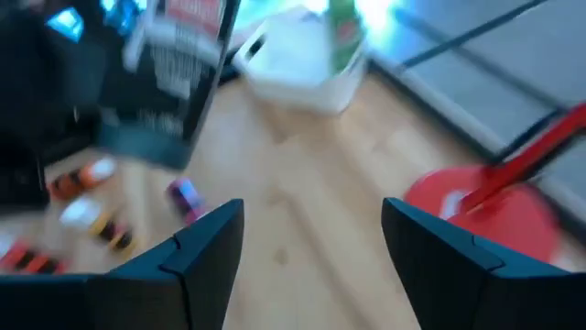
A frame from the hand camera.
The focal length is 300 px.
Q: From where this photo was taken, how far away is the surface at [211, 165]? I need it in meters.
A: 0.465 meters from the camera.
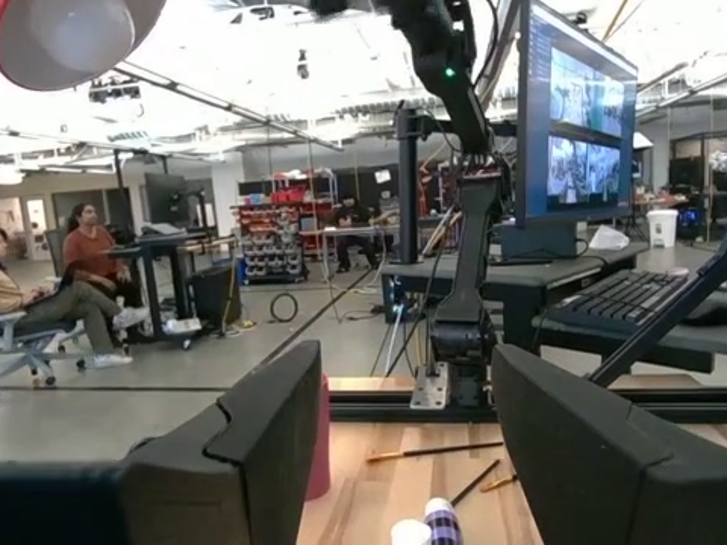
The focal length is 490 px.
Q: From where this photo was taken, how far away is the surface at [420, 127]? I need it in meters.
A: 1.184 meters from the camera.
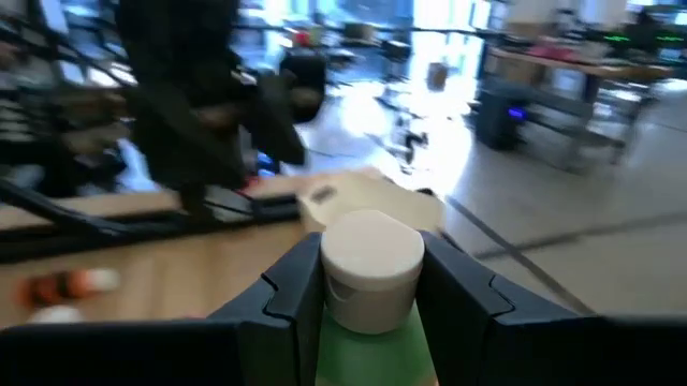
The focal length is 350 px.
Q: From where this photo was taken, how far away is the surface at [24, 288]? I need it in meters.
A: 0.424 meters from the camera.
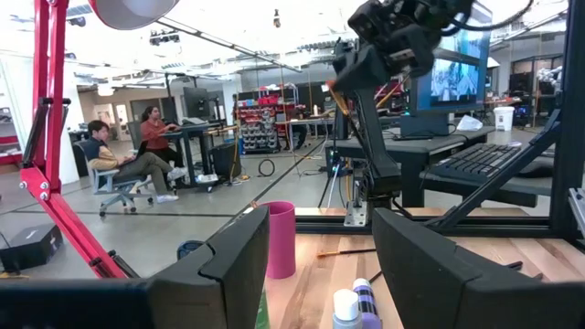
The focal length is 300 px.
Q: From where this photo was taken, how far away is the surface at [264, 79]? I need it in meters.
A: 5.294 meters from the camera.
